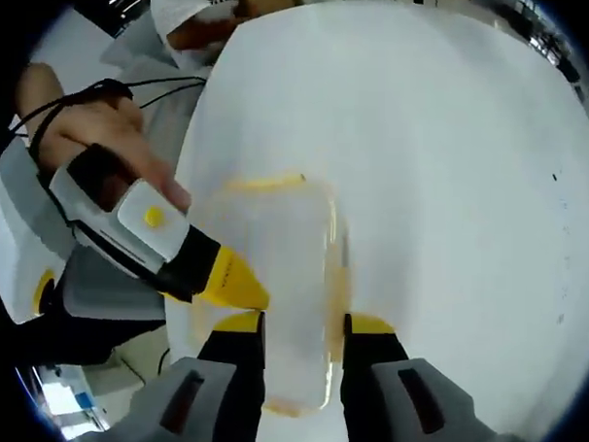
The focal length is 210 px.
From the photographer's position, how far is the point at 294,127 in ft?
0.743

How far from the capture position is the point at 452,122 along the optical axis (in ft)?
0.555

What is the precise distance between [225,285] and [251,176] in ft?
0.560

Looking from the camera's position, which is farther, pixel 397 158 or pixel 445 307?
pixel 397 158

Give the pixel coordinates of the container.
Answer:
(276, 250)

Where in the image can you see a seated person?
[203, 17]

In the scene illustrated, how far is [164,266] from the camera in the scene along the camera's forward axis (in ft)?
0.221

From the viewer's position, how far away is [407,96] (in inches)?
7.52

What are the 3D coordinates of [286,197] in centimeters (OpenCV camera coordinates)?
(-0.9, -2.4, 21.4)

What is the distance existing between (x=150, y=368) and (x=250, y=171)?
201.9cm

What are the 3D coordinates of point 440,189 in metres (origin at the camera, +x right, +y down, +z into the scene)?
(0.145, -0.032, 0.166)

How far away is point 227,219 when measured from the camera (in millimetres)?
233

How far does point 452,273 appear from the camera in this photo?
0.492ft

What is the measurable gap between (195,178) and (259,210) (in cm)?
12.0

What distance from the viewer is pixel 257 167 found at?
0.233 m

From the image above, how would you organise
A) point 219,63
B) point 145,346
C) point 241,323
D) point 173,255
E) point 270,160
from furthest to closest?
point 145,346 → point 219,63 → point 270,160 → point 241,323 → point 173,255

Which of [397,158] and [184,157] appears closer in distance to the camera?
[397,158]

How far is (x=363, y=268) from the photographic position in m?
0.179

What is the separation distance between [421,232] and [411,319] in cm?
8.3
